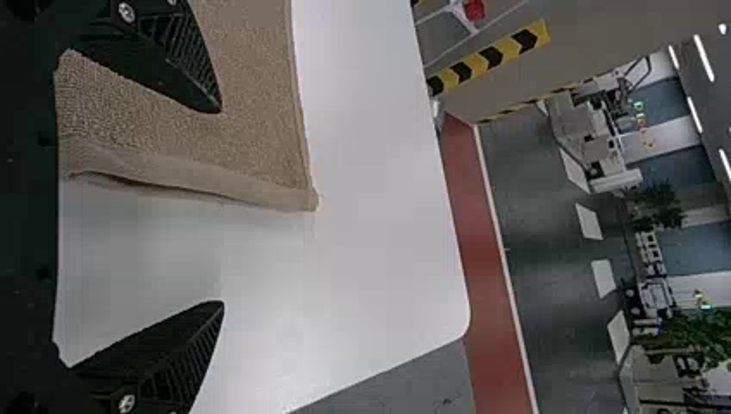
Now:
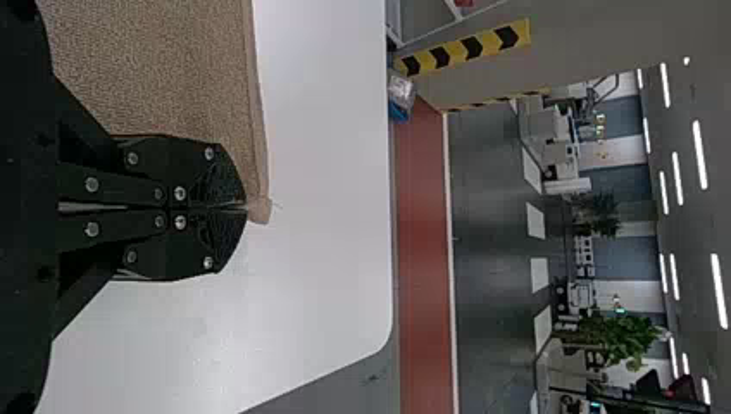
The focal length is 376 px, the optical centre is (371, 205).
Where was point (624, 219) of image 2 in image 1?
[688, 207]
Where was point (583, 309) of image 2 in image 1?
[661, 310]
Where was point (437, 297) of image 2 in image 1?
[498, 312]
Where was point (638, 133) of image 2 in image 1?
[685, 114]
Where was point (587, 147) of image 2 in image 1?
[629, 138]
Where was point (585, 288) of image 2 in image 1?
[658, 287]
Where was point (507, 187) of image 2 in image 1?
[552, 191]
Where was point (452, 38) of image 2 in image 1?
[471, 51]
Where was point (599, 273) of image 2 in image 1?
[671, 269]
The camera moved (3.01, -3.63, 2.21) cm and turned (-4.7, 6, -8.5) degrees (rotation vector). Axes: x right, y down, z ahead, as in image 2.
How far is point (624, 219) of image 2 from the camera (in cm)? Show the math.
Match in image 1: (688, 207)
Lens distortion: small
Without the rotation = (688, 207) rotated by (4.7, -6, 8.5) degrees = (624, 218)
Parallax in y = 218 - 219 = -1 px, too small to triangulate
Depth by eye ~ 1203.8 cm
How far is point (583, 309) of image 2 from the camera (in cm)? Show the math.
Match in image 1: (661, 310)
Lens distortion: small
Without the rotation = (661, 310) rotated by (4.7, -6, 8.5) degrees = (583, 307)
Parallax in y = 307 - 309 = -2 px, too small to triangulate
Depth by eye ~ 797.7 cm
